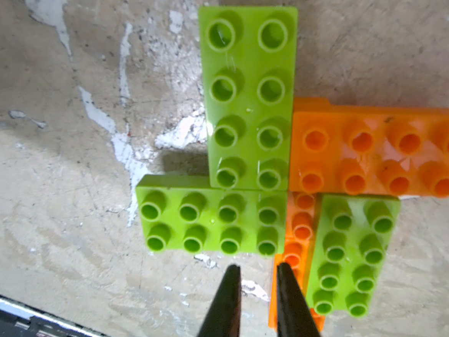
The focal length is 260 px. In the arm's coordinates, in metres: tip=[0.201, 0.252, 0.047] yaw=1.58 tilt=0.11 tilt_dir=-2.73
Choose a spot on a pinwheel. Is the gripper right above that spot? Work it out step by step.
Pinwheel: pixel (288, 188)
Going straight down, the gripper lands at: (259, 245)
Gap right in the picture ≈ 0.010 m
Gap up in the picture ≈ 0.025 m
Picture right, in the arm's axes = (cos(yaw), sin(yaw)) = (cos(1.58), sin(1.58)) = (-0.009, 1.000)
Picture up, in the arm's axes = (-sin(yaw), cos(yaw)) = (-1.000, -0.009)
Move = gap right × picture right + gap up × picture up = 0.010 × (-0.009, 1.000) + 0.025 × (-1.000, -0.009) = (-0.025, 0.010) m
Target = tip + move = (0.201, 0.252) + (-0.025, 0.010) = (0.176, 0.262) m
Length of the move = √((-0.025)² + 0.010²) = 0.027 m
Lined up (within 0.02 m)? 0.027 ≥ 0.02, so no
